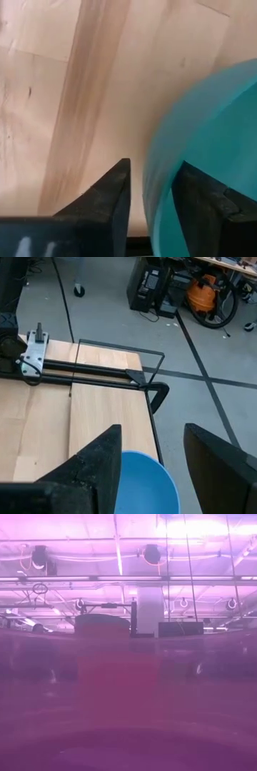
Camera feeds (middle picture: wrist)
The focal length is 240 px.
remaining stroke from the fingertips to the blue bowl near (146, 480) = 0.234 m
Gripper-view vertical move to the blue bowl near (146, 480) = Down
